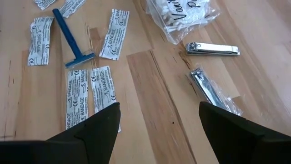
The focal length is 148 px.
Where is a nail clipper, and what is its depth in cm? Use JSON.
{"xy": [211, 48], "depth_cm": 20.9}
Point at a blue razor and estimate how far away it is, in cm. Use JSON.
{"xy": [70, 39], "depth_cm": 20.5}
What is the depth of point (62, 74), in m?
0.201
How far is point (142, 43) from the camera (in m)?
0.221
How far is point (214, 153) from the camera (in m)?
0.168
